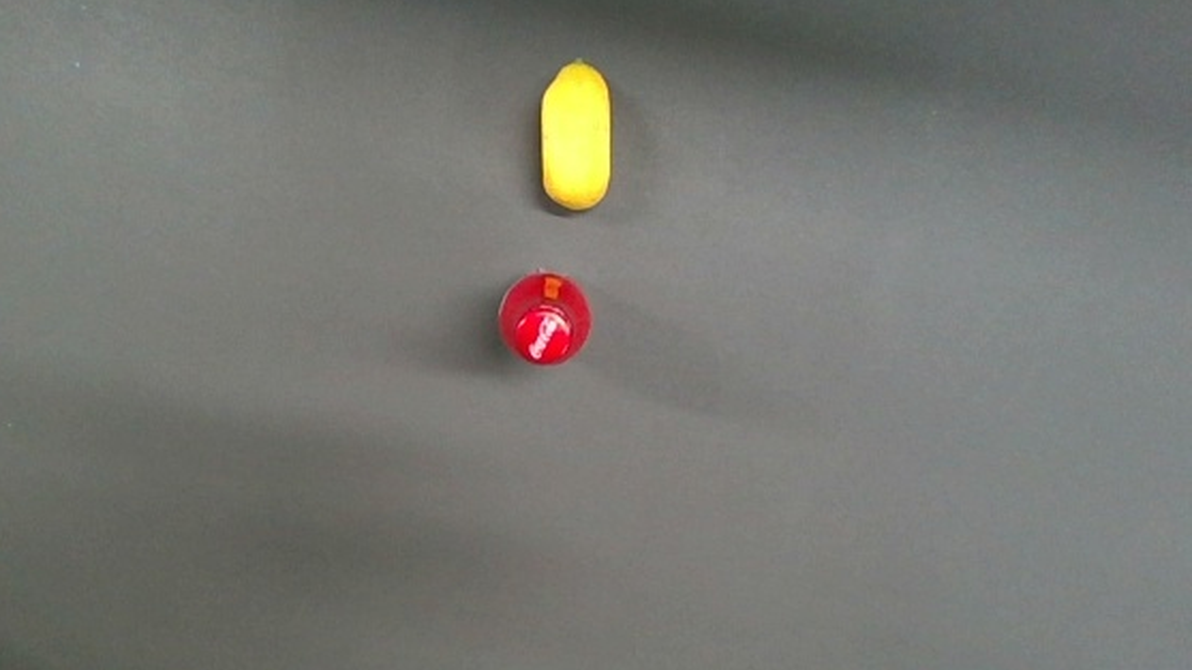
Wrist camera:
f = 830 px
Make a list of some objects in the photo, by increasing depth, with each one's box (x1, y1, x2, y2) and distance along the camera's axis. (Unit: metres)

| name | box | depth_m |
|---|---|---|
| red bottle | [499, 272, 591, 366] | 0.390 |
| yellow toy corn | [541, 60, 610, 210] | 0.485 |

